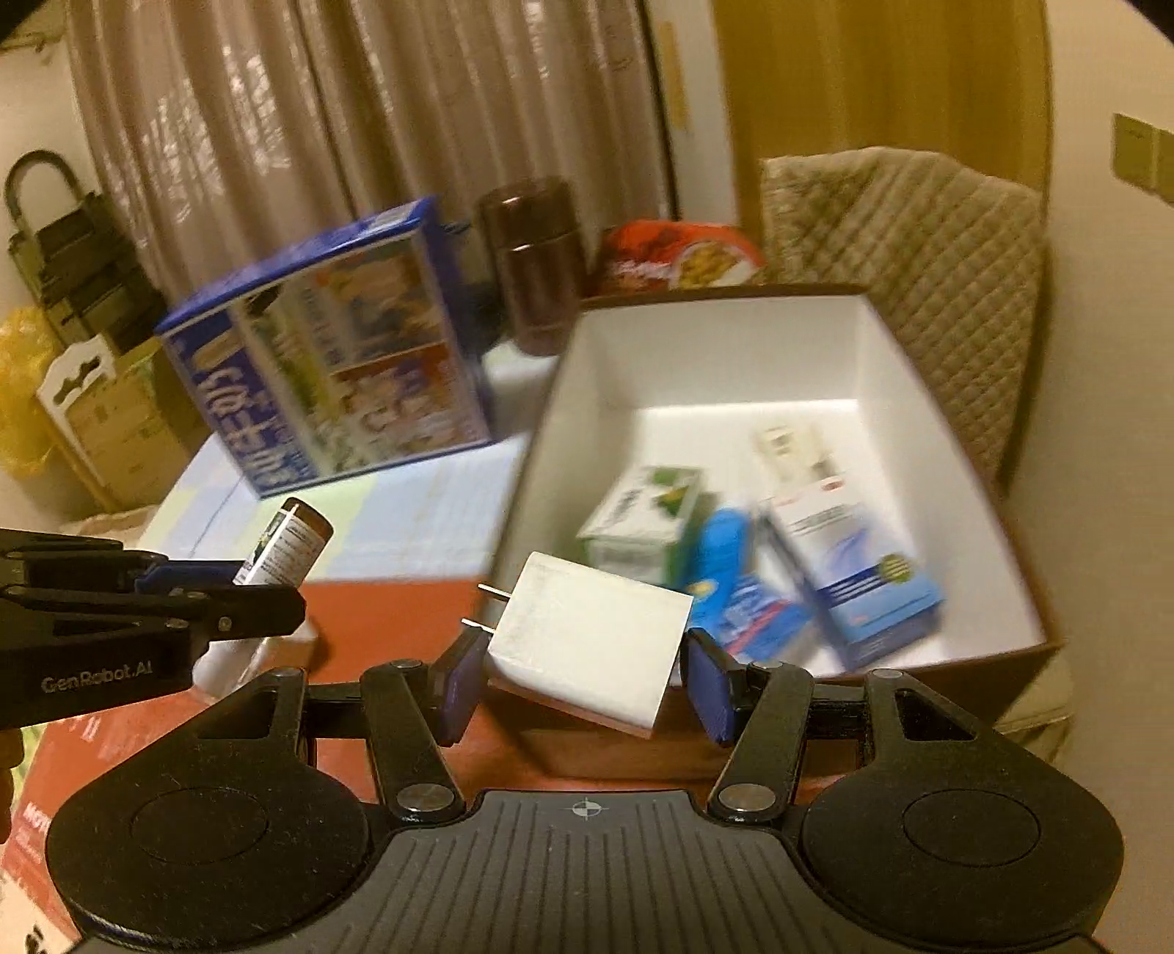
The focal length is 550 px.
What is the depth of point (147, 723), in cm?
33.5
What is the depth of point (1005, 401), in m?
0.629
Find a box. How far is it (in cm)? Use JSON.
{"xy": [637, 534], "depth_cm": 31.1}
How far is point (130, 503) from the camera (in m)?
1.132
